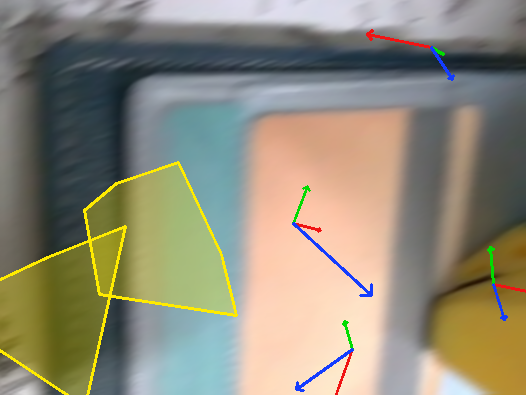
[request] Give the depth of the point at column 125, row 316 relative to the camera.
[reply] It's roughly 4 inches from the lens.
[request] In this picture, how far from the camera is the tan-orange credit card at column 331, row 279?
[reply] 5 inches, roughly.
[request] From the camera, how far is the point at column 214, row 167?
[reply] Around 4 inches.
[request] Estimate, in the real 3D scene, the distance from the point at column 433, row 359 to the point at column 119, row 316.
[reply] The distance is about 3 inches.
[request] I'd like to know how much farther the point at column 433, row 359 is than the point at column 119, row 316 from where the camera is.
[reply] 2 inches behind.
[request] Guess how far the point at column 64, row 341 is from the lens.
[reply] 4 inches, roughly.
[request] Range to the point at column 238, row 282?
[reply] Depth: 5 inches.
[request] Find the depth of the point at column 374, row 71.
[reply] Maybe 5 inches.
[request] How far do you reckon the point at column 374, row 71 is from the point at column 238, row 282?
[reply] 2 inches
